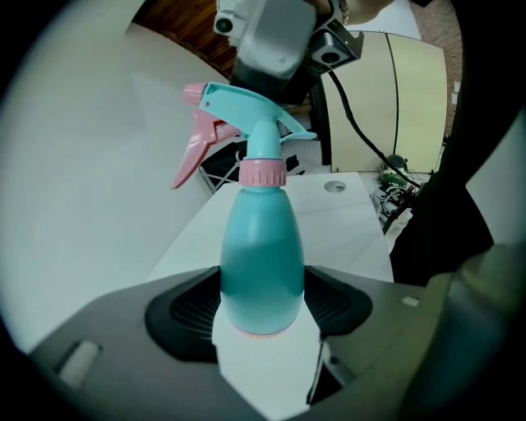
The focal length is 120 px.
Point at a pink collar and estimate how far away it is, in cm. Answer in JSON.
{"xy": [263, 173], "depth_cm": 6.5}
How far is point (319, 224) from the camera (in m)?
0.274
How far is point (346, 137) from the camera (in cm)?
123.2
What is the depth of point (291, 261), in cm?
7.2
